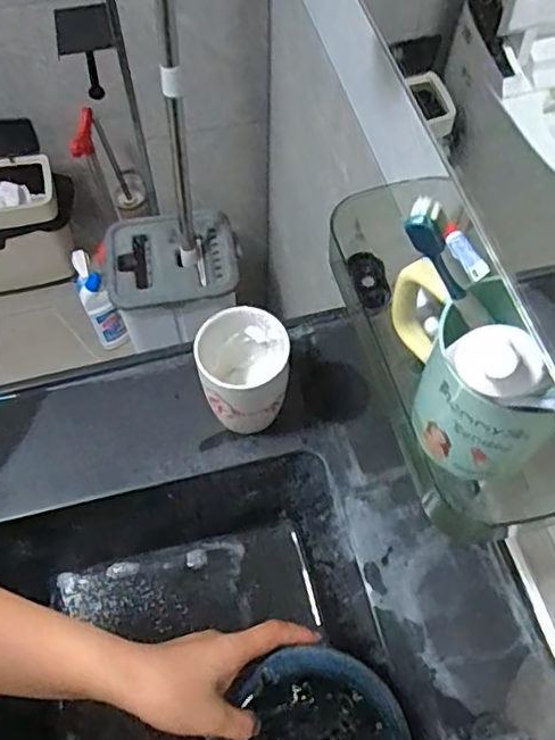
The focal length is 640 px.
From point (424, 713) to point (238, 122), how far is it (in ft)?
3.15

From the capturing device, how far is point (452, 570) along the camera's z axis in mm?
529

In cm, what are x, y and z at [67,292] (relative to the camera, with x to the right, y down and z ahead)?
(-58.1, -21.4, 174.1)

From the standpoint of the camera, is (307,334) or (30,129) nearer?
(307,334)

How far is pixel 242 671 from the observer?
0.44 metres

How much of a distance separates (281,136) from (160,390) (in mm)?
704

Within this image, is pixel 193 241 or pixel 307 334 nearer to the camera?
pixel 307 334

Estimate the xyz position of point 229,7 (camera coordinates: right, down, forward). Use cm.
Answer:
(-7.4, -55.1, 96.9)

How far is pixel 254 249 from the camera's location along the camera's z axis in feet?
4.76

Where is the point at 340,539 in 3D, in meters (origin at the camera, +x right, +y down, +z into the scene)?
(0.053, 0.144, 0.549)

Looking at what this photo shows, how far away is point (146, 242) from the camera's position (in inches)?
47.14

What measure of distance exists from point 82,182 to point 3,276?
0.35 meters

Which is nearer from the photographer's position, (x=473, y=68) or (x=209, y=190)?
(x=209, y=190)

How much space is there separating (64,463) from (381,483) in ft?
0.94

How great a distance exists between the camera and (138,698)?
0.39 metres

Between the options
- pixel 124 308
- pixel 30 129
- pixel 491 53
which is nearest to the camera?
pixel 124 308

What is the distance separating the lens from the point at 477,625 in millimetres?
509

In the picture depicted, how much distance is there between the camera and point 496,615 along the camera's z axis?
511 mm

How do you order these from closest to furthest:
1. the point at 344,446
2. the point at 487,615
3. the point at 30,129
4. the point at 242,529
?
the point at 487,615 → the point at 344,446 → the point at 242,529 → the point at 30,129

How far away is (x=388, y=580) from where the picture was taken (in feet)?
1.73

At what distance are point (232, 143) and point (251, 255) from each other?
326 mm

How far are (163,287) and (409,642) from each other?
2.631ft

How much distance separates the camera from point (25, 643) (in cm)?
36.8
